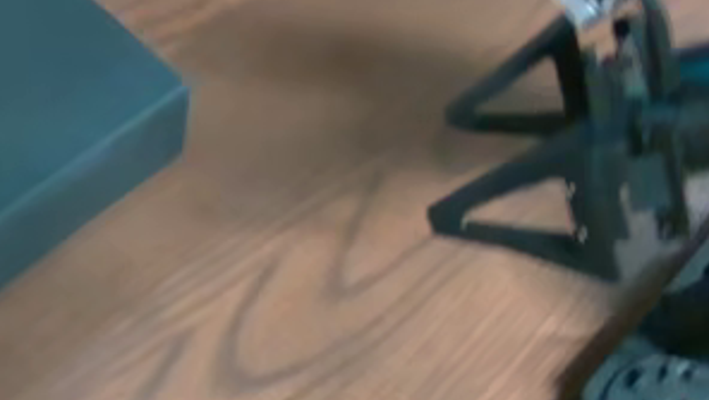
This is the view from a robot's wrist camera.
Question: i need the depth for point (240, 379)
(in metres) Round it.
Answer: 0.49 m

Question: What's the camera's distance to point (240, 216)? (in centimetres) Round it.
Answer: 55 cm

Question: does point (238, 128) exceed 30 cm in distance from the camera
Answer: yes

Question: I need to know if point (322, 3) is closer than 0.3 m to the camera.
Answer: no

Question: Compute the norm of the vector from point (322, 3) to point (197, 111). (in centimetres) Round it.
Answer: 16 cm

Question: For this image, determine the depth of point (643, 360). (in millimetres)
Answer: 542 mm

